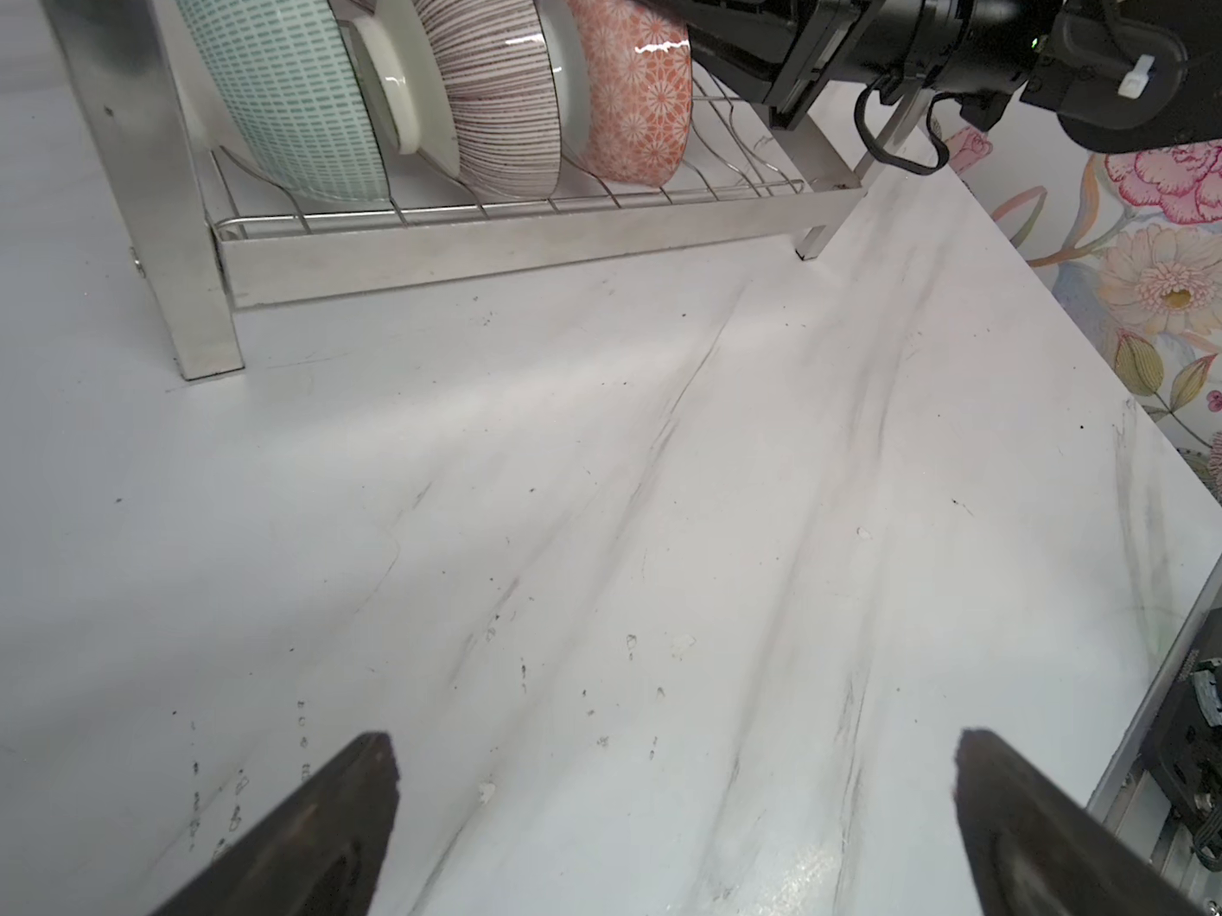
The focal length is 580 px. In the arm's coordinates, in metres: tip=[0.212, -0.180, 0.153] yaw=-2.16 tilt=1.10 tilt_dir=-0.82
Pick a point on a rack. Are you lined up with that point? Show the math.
Rack: pixel (233, 247)
Where the gripper would land, going straight down: (506, 817)
Gap right in the picture ≈ -0.121 m
Gap up in the picture ≈ 0.143 m
Picture right, in the arm's axes = (cos(yaw), sin(yaw)) = (cos(-2.16), sin(-2.16)) = (-0.556, -0.831)
Picture up, in the arm's axes = (-sin(yaw), cos(yaw)) = (0.831, -0.556)
Move = gap right * picture right + gap up * picture up = -0.121 * (-0.556, -0.831) + 0.143 * (0.831, -0.556) = (0.186, 0.021) m
Goal = tip + move = (0.212, -0.180) + (0.186, 0.021) = (0.398, -0.159) m
Length of the move = sqrt(0.186^2 + 0.021^2) = 0.187 m
Lined up (within 0.02 m)? 0.187 >= 0.02, so no
